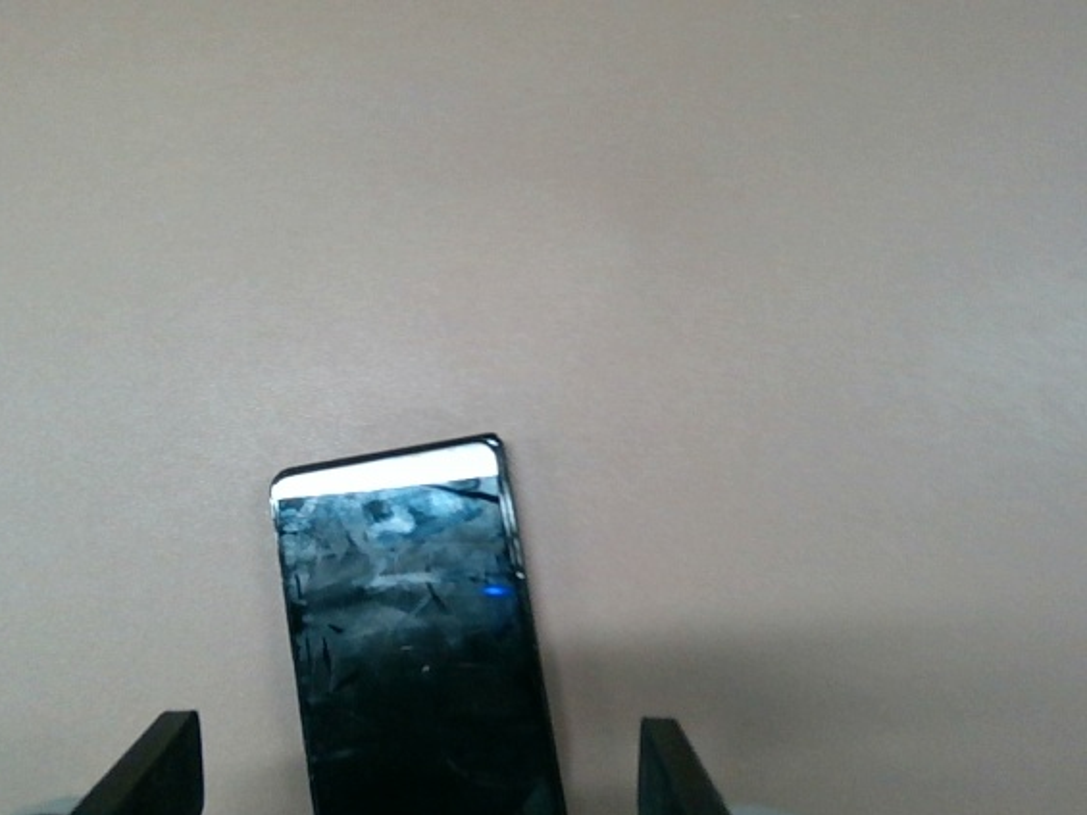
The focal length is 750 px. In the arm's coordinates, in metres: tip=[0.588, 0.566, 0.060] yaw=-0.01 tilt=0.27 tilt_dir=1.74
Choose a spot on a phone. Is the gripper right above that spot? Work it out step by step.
Phone: pixel (429, 750)
Going straight down, the gripper lands at: (445, 699)
Gap right in the image ≈ -0.004 m
Gap up in the image ≈ -0.014 m
Image right, in the arm's axes = (cos(yaw), sin(yaw)) = (cos(-0.01), sin(-0.01)) = (1.000, -0.010)
Image up, in the arm's axes = (-sin(yaw), cos(yaw)) = (0.010, 1.000)
Move = gap right × image right + gap up × image up = -0.004 × (1.000, -0.010) + (-0.014) × (0.010, 1.000) = (-0.004, -0.014) m
Goal = tip + move = (0.588, 0.566) + (-0.004, -0.014) = (0.584, 0.552) m
Distance to move = √((-0.004)² + (-0.014)²) = 0.015 m
Lined up (within 0.02 m)? 0.015 < 0.02, so yes
